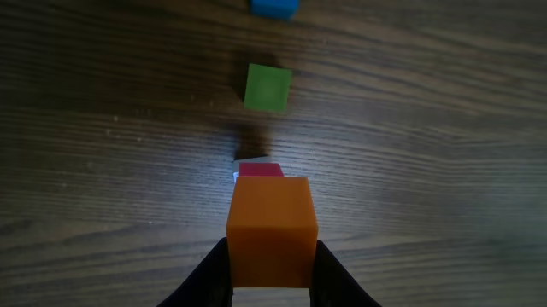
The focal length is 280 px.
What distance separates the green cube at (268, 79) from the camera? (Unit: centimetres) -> 16.3
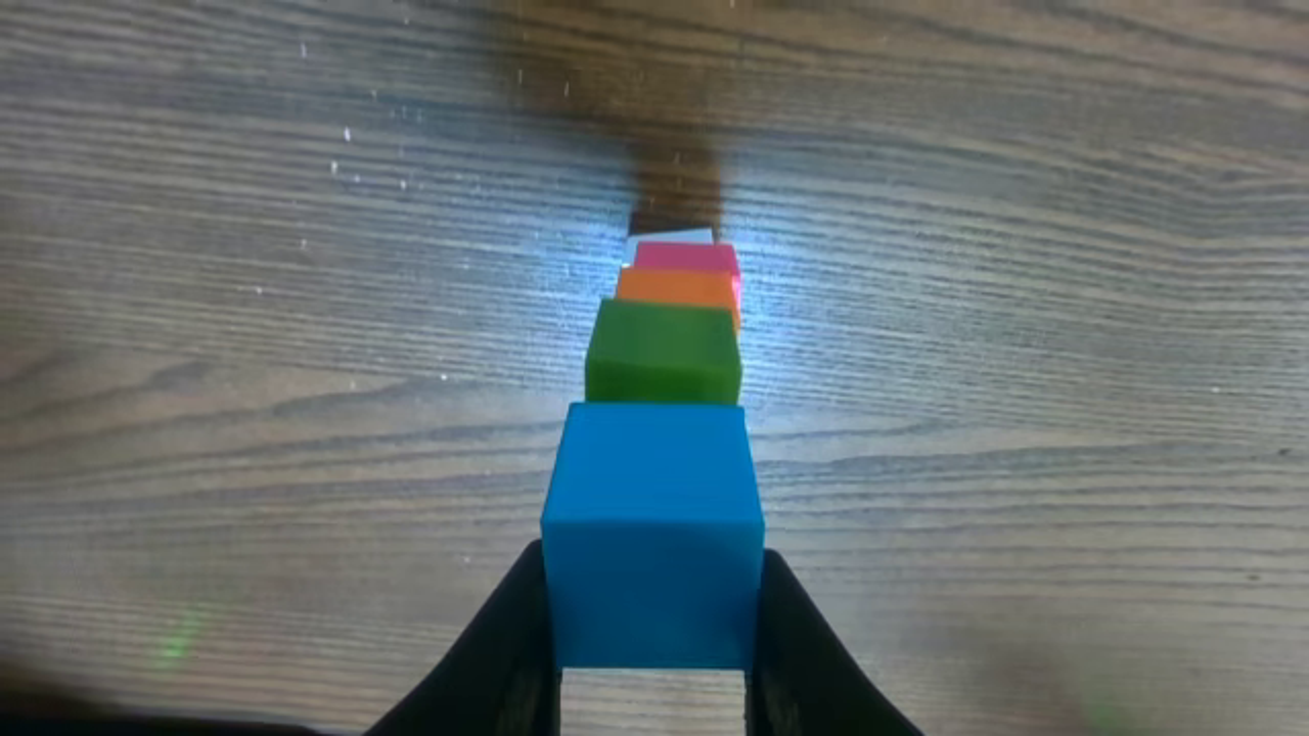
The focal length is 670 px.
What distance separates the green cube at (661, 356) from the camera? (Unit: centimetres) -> 11.2
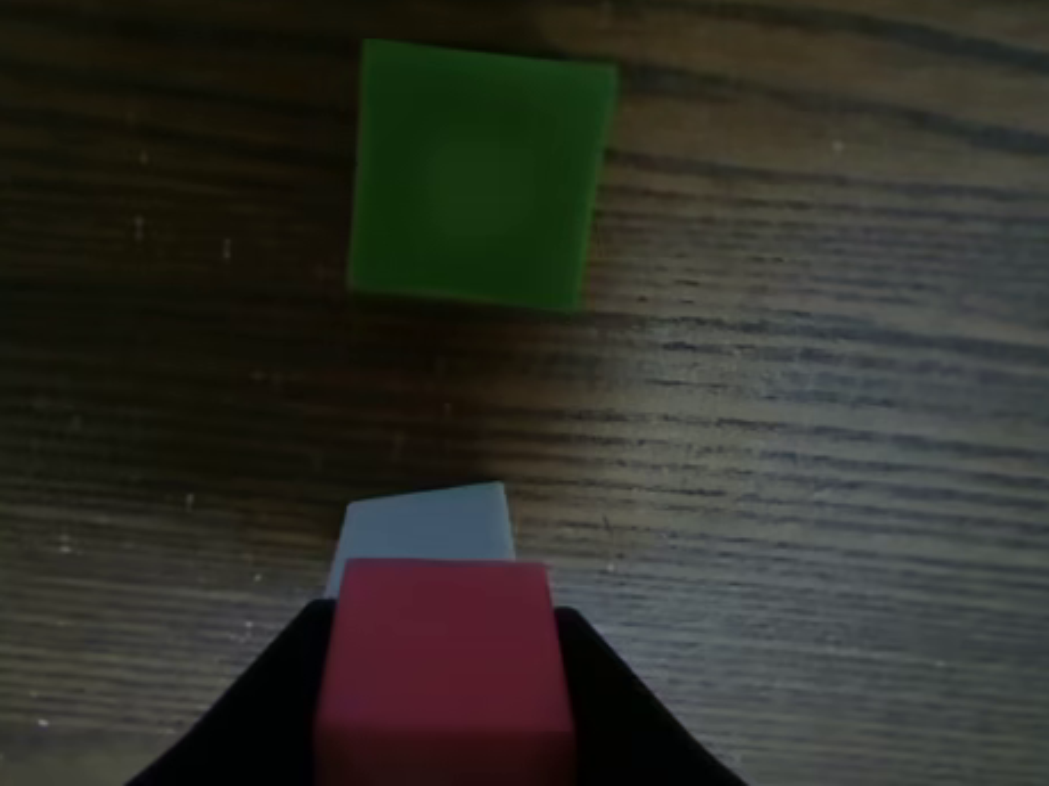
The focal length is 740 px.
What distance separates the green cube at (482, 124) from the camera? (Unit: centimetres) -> 7.5
